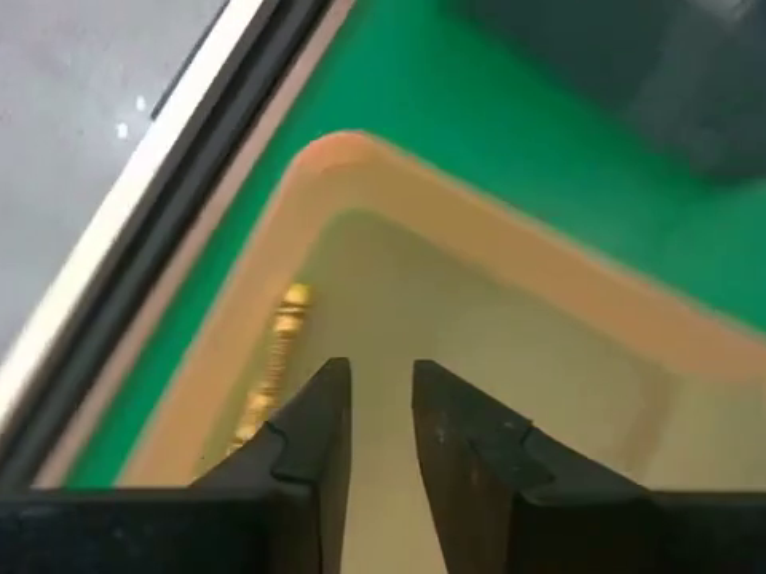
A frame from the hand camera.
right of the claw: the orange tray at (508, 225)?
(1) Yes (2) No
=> 1
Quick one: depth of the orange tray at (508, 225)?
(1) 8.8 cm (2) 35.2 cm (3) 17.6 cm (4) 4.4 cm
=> 3
